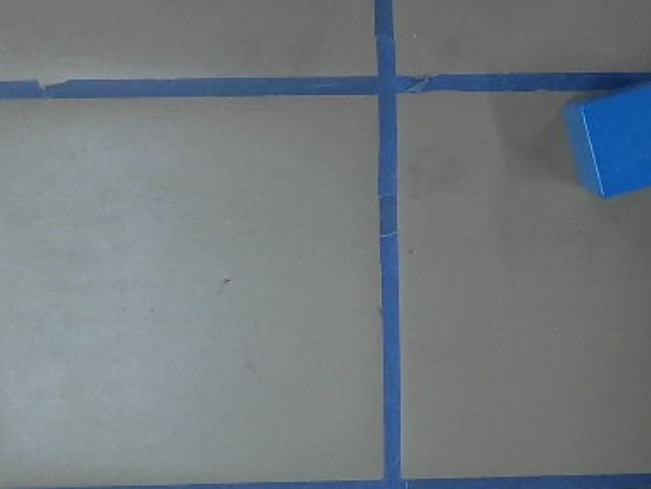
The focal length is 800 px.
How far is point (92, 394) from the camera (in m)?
0.472
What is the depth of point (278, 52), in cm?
44.3
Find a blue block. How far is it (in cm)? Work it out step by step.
Location: (627, 133)
Edge pixels: (617, 91), (640, 187)
Size in pixels = √((640 − 617)² + (187 − 91)²) = 99 px
True size ≈ 5.0 cm
Distance = focal length × true size / size in pixels = 800 × 5.0 / 99 = 40.4 cm
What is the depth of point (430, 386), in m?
0.477
